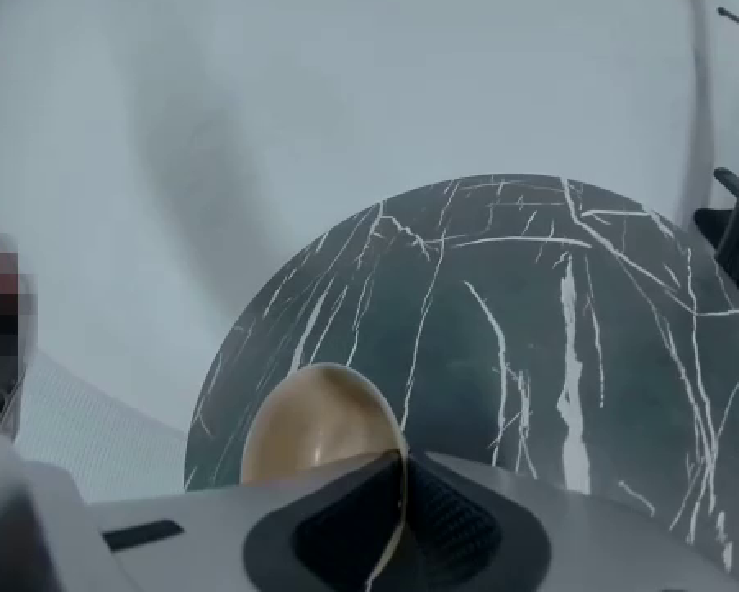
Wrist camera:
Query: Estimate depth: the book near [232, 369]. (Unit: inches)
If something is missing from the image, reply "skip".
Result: skip
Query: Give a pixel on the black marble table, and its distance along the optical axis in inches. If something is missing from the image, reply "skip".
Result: [564, 338], 7.1 inches
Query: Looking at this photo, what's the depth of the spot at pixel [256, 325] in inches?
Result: Approx. 17.9 inches
